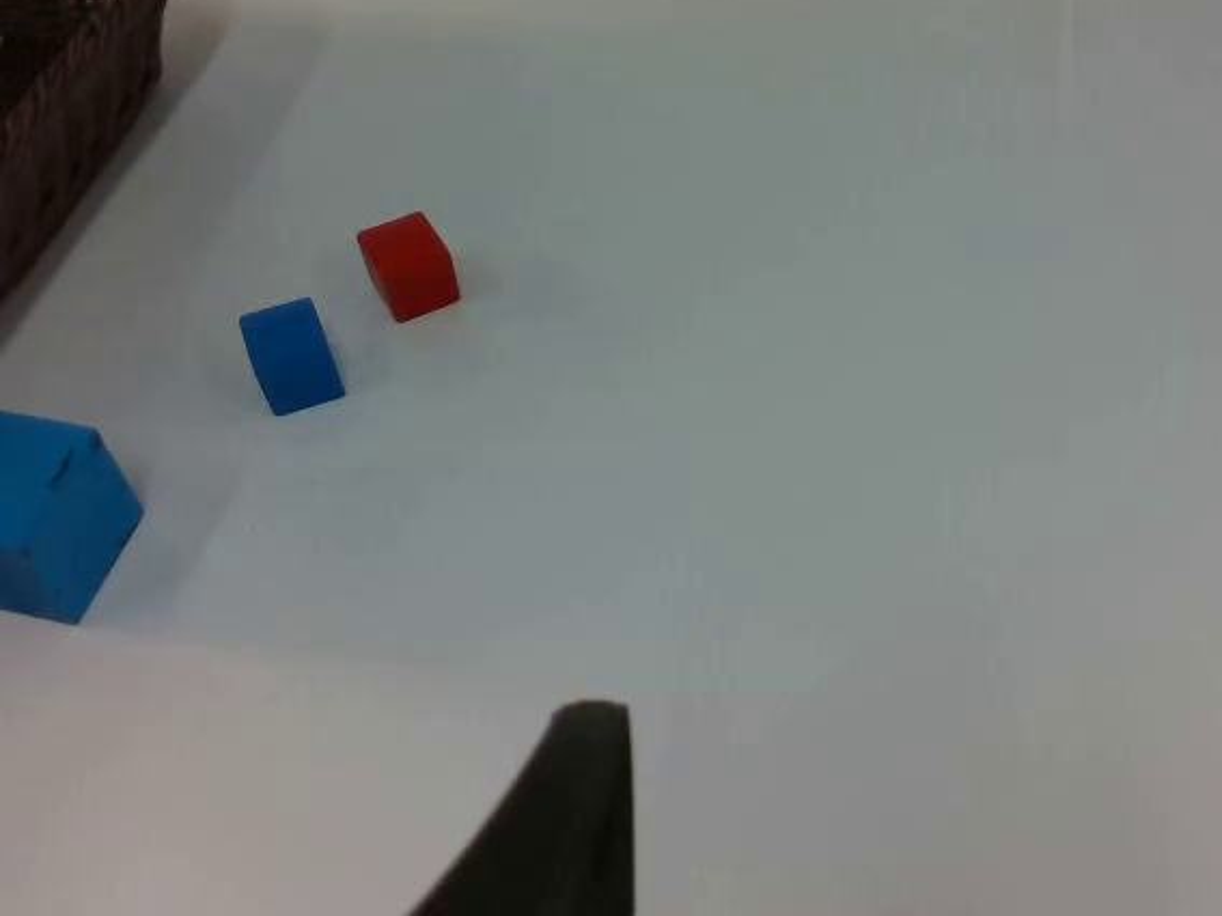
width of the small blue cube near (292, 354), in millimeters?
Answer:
30
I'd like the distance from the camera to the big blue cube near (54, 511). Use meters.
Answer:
0.431
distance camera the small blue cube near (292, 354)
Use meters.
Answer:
0.495
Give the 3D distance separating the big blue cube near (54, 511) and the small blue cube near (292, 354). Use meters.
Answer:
0.102
